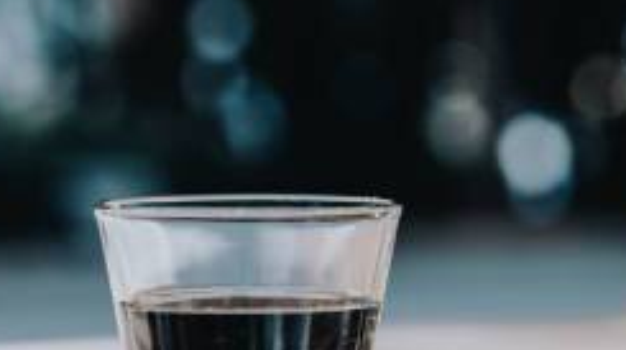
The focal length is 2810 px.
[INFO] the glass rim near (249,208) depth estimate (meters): 0.742
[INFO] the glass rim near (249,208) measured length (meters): 0.080
